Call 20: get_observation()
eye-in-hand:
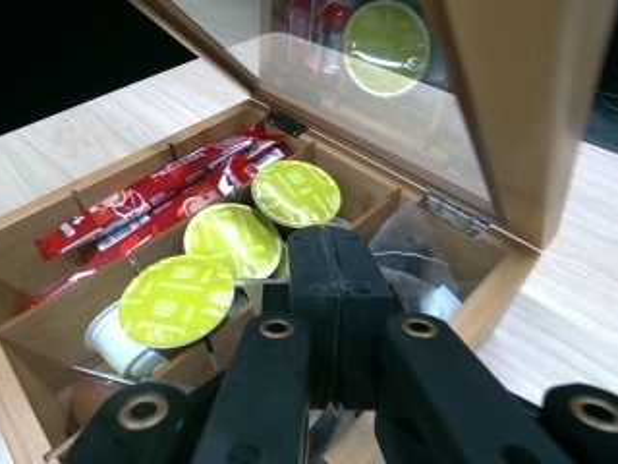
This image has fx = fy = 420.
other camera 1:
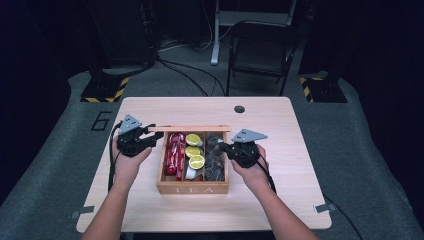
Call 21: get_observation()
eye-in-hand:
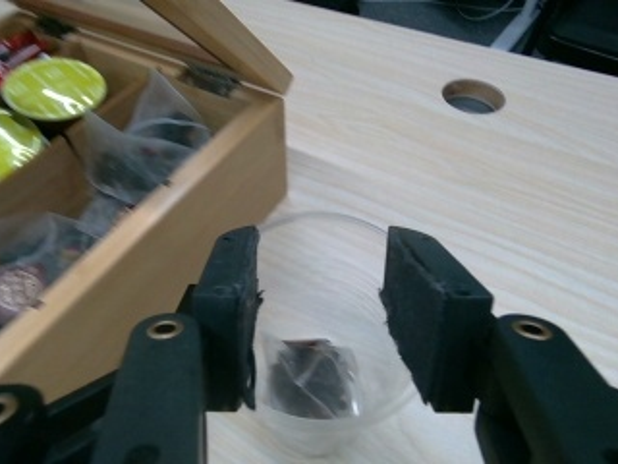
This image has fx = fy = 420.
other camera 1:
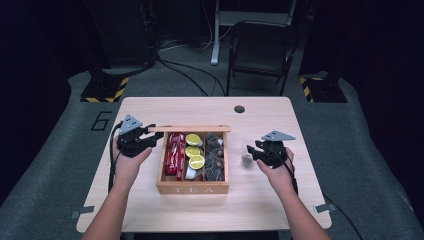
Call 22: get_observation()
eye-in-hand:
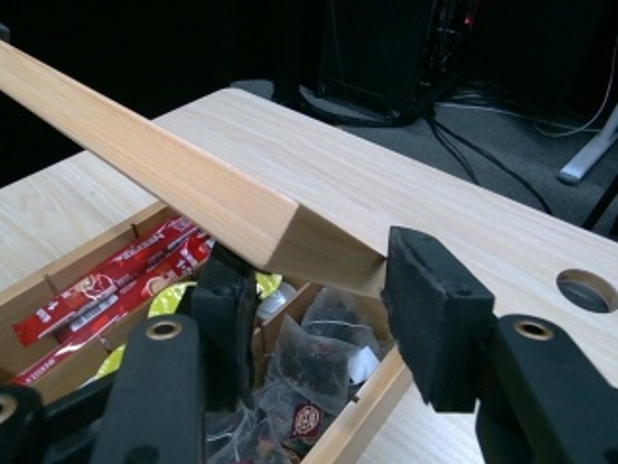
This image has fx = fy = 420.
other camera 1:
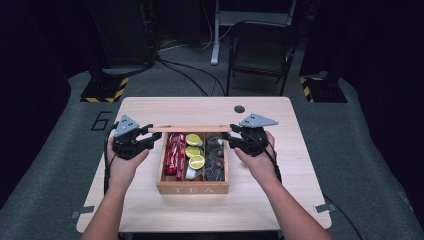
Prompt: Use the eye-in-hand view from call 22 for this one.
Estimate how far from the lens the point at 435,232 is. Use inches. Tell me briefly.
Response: Depth: 17.0 inches.

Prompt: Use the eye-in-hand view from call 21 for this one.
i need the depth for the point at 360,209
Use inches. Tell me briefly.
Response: Close to 10.8 inches.

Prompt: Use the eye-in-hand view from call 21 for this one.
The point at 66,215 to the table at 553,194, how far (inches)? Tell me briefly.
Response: Looks like 11.8 inches.

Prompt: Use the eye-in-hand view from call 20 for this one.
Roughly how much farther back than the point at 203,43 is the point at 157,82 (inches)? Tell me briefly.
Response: Around 10.0 inches, I think.

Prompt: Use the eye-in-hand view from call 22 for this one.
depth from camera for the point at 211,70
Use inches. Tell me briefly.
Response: The camera is 57.9 inches from the point at 211,70.

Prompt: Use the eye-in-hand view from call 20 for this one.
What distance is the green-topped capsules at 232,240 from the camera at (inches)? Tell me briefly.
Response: 8.9 inches, roughly.

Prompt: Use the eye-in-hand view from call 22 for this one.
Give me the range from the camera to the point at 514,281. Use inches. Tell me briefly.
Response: 15.3 inches or so.

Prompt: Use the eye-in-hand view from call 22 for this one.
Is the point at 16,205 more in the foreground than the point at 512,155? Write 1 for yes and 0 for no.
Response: 1

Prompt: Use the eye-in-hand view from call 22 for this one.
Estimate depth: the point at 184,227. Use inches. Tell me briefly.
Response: Estimated at 12.1 inches.

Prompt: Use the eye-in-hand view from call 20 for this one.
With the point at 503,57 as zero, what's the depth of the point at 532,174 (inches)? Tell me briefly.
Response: My estimate is 1.8 inches.

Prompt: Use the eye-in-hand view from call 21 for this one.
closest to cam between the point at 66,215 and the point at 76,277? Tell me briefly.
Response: The point at 76,277 sits closer.

